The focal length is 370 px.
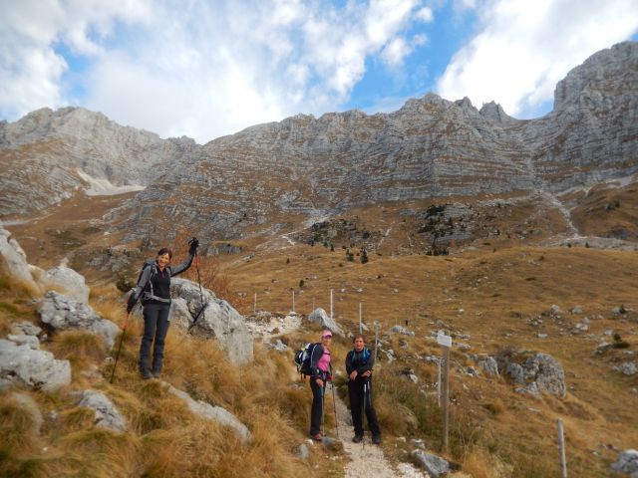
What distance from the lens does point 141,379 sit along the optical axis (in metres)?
6.33

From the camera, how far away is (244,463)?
4.87 metres

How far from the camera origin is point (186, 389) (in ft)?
22.3

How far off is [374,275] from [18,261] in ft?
145

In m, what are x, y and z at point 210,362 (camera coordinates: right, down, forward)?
(-2.31, 2.65, 7.94)

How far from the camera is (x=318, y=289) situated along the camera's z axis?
147 feet

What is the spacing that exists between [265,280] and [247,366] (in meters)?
42.4

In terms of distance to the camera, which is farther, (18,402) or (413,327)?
(413,327)

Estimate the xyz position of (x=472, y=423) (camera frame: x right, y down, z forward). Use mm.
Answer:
(4083, 4934, 9914)

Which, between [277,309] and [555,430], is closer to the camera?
[555,430]

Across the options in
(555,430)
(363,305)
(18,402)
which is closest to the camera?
(18,402)

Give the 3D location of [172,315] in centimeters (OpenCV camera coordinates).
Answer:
(-374, 195, 952)

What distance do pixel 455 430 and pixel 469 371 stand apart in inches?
359

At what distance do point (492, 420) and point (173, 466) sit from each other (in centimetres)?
1218

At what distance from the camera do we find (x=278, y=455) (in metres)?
5.52

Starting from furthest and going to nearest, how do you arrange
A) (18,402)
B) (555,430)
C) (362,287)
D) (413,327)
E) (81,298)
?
(362,287) → (413,327) → (555,430) → (81,298) → (18,402)

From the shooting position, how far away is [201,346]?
8570 millimetres

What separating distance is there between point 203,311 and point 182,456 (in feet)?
17.6

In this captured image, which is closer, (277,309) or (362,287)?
(277,309)

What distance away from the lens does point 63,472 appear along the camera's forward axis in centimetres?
371

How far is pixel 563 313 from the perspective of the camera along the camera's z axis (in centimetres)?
3097

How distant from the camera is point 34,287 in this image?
25.9 feet

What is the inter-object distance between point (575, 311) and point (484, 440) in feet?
92.1
